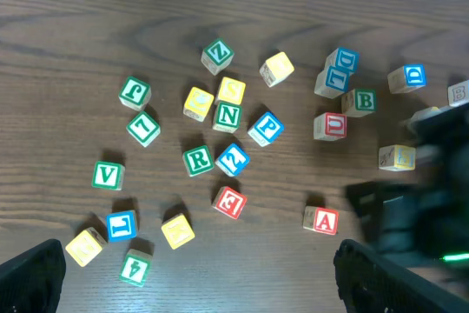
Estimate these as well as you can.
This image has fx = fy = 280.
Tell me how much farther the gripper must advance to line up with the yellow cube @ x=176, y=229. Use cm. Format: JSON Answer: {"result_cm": 18.8}
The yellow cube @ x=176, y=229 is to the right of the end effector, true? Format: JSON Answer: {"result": false}
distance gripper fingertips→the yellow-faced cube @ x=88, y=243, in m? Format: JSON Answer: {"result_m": 0.263}
